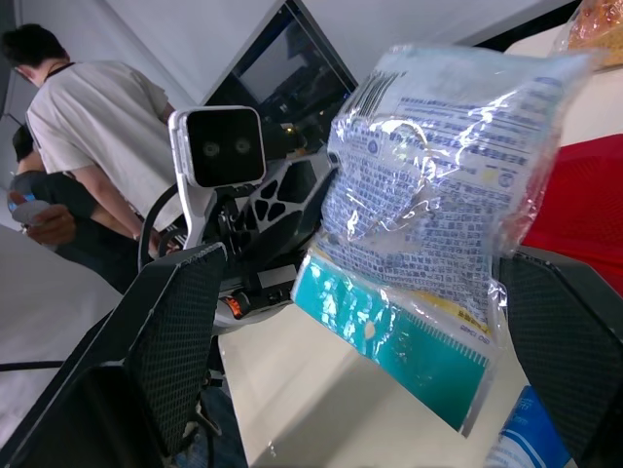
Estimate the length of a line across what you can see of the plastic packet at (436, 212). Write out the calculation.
Real size ~ 5.7 cm
Endpoints: (334, 179), (519, 240)
Apparent size = sqrt((519 - 334)**2 + (240 - 179)**2) = 195 px
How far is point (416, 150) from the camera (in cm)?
10.0
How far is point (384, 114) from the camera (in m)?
0.108
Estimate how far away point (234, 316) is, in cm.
19.4
